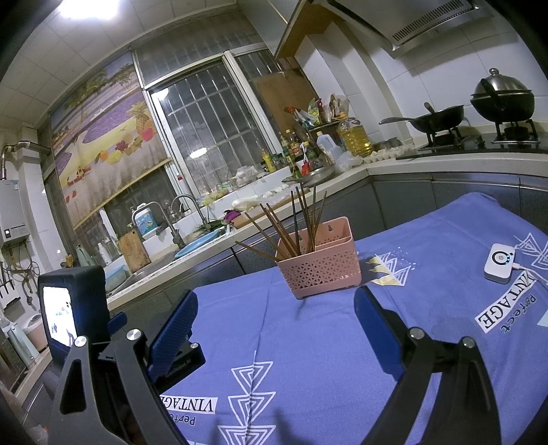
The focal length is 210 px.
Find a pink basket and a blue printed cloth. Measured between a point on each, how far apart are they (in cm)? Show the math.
Pink basket: pixel (332, 268), depth: about 39.8 cm
Blue printed cloth: pixel (291, 371), depth: about 28.1 cm
Offset in the image plane: about 17.2 cm
Depth offset = 39.8 - 28.1 = 11.7 cm
Total distance = sqrt(offset in the image plane^2 + depth offset^2) = sqrt(17.2^2 + 11.7^2) = 20.8 cm
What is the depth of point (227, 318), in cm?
49.2
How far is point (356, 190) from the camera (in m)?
0.942
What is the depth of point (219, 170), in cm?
150.3
